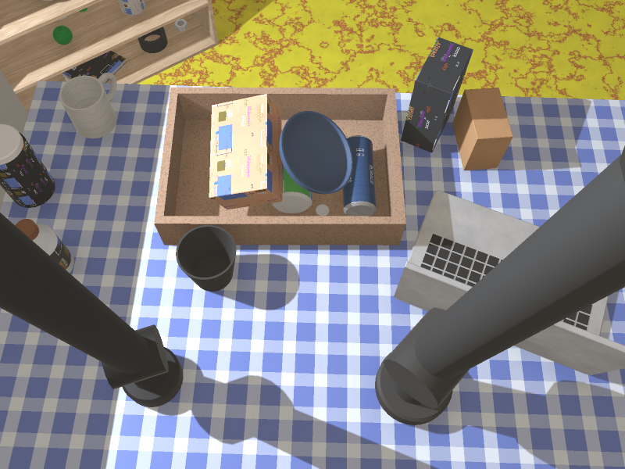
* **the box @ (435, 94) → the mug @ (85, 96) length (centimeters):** 60.5
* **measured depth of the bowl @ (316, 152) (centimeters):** 99.9
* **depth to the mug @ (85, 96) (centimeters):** 107.9
